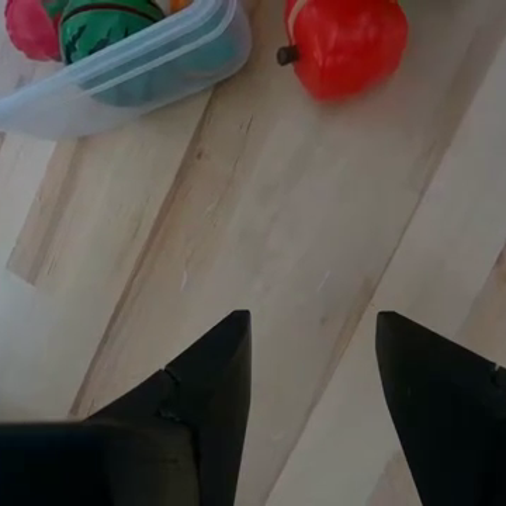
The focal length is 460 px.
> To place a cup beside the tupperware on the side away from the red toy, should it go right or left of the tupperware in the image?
Left.
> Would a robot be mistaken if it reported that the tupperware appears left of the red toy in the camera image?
No.
